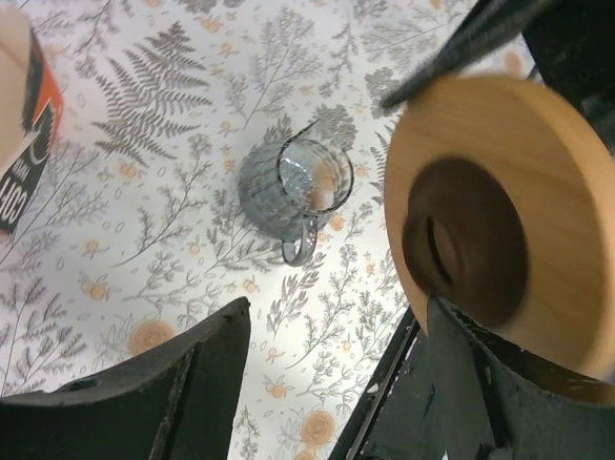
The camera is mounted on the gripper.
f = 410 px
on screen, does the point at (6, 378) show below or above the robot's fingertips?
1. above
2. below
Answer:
2.
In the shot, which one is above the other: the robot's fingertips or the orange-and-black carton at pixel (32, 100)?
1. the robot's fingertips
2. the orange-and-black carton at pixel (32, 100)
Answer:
2.
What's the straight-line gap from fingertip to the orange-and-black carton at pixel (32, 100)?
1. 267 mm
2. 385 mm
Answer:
1.
